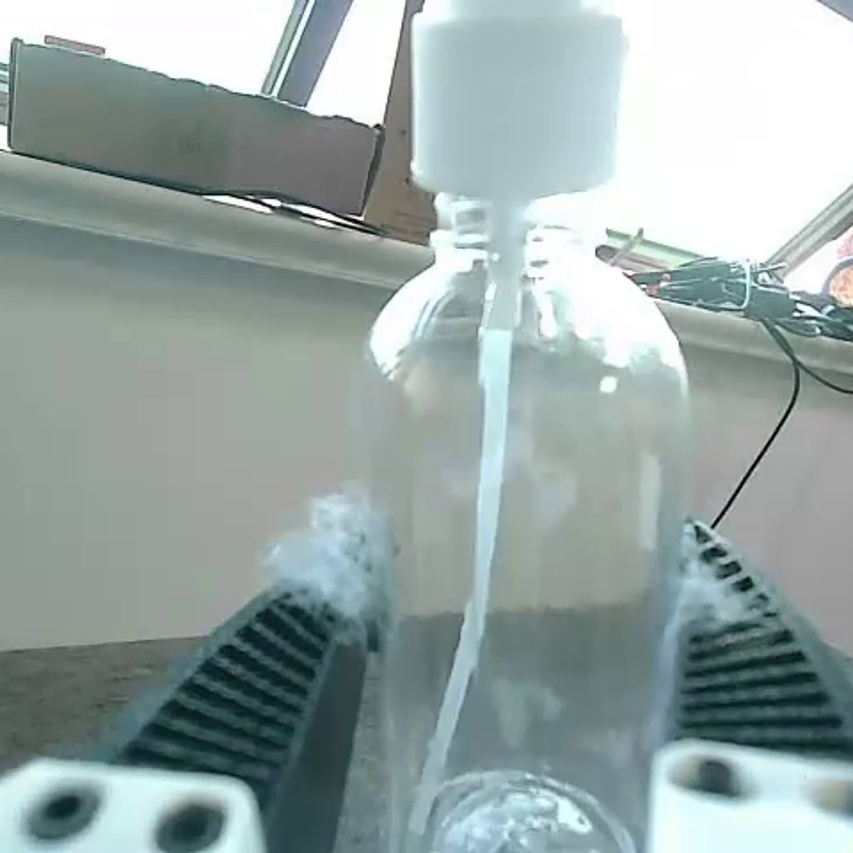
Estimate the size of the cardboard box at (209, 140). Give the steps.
Physical span ≈ 18.0 cm
Endpoints: (9, 92), (370, 179)
Span in pixels = √((370 - 9)² + (179 - 92)²) = 371 px
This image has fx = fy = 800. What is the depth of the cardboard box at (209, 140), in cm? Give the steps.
Depth = focal length · physical span / span in pixels = 800 · 18.0 / 371 = 38.8 cm
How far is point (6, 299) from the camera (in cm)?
41.8
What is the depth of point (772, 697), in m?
0.089
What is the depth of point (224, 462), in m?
0.494
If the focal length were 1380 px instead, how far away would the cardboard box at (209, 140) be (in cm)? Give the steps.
Depth = focal length · physical span / span in pixels = 1380 · 18.0 / 371 = 67.0 cm
